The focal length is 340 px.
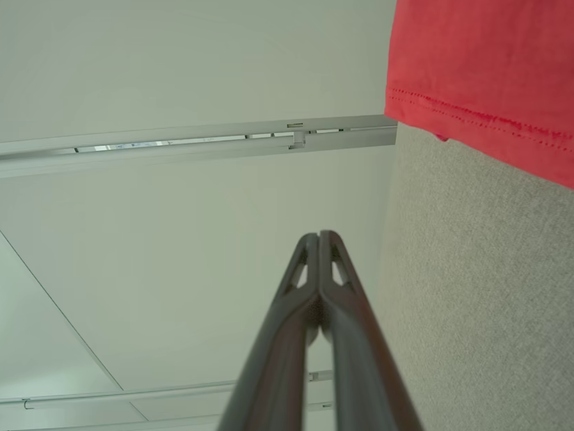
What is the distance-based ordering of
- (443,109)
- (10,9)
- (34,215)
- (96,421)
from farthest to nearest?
(96,421)
(34,215)
(10,9)
(443,109)

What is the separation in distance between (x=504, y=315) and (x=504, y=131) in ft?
0.44

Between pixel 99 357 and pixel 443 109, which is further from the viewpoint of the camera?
pixel 99 357

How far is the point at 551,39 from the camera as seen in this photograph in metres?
0.10

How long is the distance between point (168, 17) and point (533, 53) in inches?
23.71

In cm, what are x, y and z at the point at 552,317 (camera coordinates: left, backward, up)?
(-14.1, -17.2, -5.4)

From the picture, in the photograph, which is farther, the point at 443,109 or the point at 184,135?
the point at 184,135

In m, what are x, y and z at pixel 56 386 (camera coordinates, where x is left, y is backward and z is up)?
(0.700, -1.060, -0.519)

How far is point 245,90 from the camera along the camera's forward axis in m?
0.64

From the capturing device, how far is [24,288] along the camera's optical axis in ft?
2.79

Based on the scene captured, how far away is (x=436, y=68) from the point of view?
0.519ft

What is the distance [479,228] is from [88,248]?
82.4 centimetres

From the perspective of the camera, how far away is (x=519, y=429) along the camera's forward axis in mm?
204

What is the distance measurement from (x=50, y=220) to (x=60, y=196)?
6.8cm

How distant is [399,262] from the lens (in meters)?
0.42

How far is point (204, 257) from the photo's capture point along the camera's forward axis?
2.766 feet

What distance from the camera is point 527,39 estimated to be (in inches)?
4.40

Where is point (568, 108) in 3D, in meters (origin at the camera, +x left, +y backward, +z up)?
(-0.096, -0.109, 0.036)

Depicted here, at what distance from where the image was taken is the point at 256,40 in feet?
1.95

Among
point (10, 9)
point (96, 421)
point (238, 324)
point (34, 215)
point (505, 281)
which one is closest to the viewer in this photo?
point (505, 281)

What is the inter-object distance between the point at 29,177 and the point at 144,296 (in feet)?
1.22

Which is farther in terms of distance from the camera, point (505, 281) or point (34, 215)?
point (34, 215)

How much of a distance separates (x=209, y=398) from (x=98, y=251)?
0.66 m
